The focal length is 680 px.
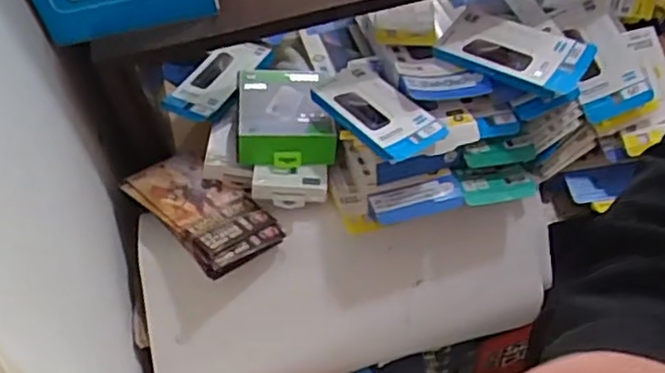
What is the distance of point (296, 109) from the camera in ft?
3.274

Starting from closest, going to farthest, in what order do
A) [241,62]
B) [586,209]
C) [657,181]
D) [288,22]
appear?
[657,181] → [288,22] → [586,209] → [241,62]

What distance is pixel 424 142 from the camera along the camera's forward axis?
87.9 centimetres

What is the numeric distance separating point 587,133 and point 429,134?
0.259m

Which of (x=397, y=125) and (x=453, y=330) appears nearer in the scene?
(x=397, y=125)

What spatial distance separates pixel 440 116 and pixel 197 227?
36.3 centimetres

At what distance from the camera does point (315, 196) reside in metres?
0.958

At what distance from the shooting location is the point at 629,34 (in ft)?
3.455

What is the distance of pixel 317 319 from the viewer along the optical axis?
0.952 metres

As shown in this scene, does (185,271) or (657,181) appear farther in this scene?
(185,271)

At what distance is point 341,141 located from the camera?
0.969 m

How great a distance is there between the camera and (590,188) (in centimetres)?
100.2

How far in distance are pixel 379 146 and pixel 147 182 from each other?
1.102 ft

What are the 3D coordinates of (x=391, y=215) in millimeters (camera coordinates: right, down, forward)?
(78, 38, 903)

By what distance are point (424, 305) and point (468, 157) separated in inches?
8.71

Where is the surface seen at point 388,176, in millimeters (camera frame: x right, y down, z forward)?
(77, -13, 934)

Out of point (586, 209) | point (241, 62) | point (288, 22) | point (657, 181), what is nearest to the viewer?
point (657, 181)

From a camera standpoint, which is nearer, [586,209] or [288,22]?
[288,22]

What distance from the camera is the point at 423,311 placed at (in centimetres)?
98.4

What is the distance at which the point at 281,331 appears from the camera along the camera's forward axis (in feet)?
3.100

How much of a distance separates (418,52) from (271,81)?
0.746 feet

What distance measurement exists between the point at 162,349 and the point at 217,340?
73mm

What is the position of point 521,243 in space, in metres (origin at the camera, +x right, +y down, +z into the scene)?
(0.278, 0.084, 1.002)
